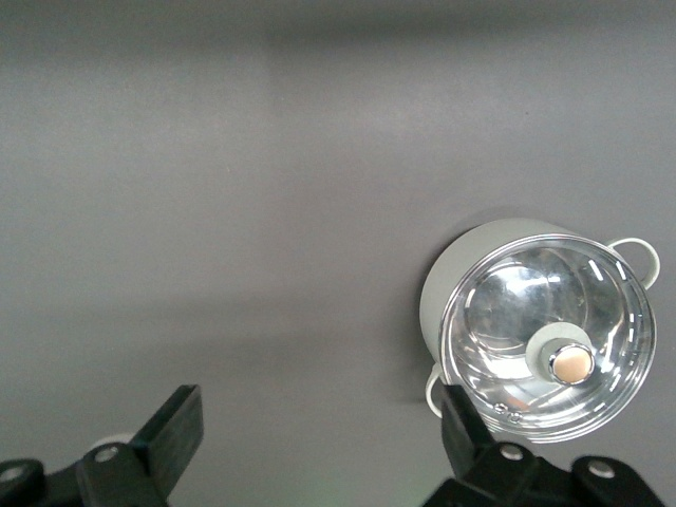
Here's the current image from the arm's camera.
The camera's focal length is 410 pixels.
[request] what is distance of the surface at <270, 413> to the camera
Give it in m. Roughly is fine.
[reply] 0.62 metres
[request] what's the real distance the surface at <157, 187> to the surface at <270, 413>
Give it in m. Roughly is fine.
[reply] 0.37 metres
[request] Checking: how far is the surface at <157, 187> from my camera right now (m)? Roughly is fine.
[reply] 0.56 metres
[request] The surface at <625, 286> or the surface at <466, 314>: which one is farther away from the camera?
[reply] The surface at <466, 314>
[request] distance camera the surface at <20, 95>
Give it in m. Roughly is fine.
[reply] 0.53 metres
